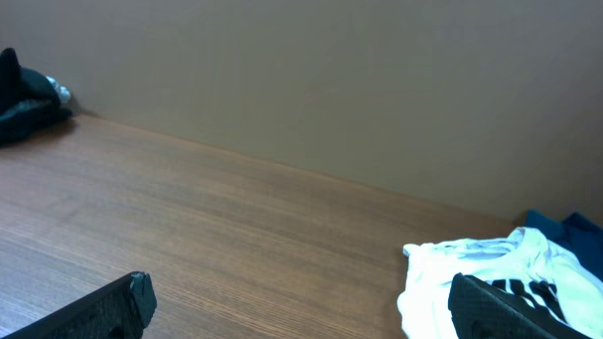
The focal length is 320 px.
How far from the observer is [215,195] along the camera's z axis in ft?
1.668

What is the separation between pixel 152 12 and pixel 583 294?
2.592ft

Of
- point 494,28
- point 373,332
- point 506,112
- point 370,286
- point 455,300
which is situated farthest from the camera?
point 506,112

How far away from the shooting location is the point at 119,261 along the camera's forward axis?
1.151ft

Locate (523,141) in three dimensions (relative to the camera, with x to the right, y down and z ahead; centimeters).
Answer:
(36.2, -4.5, 52.2)

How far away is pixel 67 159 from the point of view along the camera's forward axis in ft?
1.780

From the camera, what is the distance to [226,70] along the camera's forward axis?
0.610m

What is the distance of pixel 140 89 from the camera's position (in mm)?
681

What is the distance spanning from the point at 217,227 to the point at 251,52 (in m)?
0.326

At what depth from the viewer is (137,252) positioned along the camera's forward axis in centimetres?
36.9

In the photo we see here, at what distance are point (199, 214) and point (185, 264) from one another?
10.5 centimetres

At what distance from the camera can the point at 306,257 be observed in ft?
1.325

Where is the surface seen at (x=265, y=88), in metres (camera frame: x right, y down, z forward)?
(-0.067, -0.151, 0.605)

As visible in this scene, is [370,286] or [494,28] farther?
[494,28]

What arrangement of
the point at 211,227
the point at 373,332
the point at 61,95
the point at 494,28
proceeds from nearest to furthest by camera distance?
the point at 373,332 < the point at 211,227 < the point at 494,28 < the point at 61,95

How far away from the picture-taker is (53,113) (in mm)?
660

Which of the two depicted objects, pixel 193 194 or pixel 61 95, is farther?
pixel 61 95

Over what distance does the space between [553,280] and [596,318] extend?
5.9 cm

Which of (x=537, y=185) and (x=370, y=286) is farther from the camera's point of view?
(x=537, y=185)

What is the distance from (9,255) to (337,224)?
1.280 ft

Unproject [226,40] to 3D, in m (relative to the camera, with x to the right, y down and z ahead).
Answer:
(-0.136, -0.235, 0.587)

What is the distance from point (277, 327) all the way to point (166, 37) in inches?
22.17

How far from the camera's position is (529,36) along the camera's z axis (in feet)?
1.511
